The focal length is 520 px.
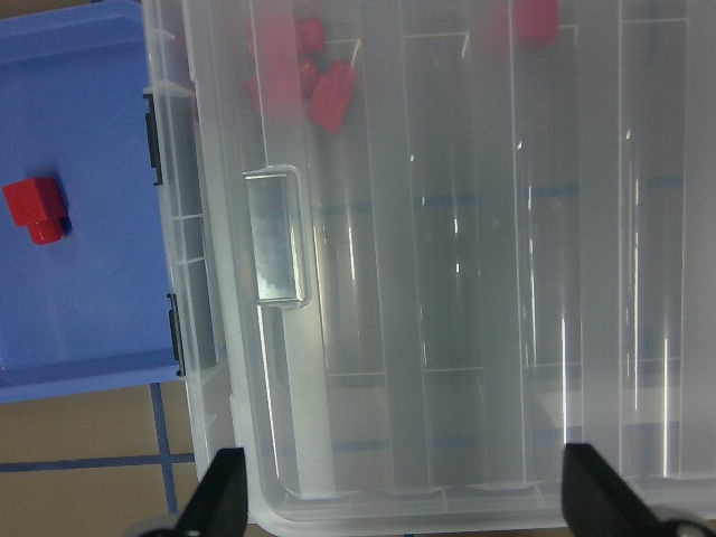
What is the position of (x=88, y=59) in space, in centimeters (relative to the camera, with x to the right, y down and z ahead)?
(-24.3, -18.9, 46.3)

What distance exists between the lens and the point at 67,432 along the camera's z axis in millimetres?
521

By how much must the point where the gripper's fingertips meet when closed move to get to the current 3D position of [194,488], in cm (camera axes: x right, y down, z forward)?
(-18.2, 16.4, 36.7)

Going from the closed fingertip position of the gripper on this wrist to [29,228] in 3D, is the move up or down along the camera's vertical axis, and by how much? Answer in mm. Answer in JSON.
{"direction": "up", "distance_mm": 95}

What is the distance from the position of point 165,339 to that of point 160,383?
44mm

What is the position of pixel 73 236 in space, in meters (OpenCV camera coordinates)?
(-0.271, -0.032, 0.489)

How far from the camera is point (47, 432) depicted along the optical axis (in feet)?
1.71

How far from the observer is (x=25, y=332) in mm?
505

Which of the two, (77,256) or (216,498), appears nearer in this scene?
(216,498)

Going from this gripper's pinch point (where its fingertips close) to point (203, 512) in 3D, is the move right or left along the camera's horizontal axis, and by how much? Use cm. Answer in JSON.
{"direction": "left", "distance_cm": 4.7}

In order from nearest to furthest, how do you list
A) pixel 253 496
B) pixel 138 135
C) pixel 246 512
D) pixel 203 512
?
1. pixel 203 512
2. pixel 246 512
3. pixel 253 496
4. pixel 138 135

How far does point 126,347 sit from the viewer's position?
0.50 metres

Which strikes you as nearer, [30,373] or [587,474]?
[587,474]

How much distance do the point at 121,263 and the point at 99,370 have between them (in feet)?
0.34

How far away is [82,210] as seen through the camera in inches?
19.09

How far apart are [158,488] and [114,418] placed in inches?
3.33

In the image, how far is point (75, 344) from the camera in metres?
0.51

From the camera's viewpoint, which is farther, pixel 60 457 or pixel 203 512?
pixel 60 457

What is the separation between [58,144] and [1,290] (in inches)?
6.01

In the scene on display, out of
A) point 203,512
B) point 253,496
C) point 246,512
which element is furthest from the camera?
point 253,496

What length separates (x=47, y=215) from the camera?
1.510 ft

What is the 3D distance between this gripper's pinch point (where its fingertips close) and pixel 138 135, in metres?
0.42

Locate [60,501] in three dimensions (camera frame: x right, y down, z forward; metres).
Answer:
(-0.310, 0.239, 0.534)

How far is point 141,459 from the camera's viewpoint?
523mm

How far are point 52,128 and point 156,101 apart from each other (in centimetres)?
25.4

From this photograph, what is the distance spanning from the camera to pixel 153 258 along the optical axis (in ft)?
1.60

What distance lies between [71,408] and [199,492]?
0.48 m
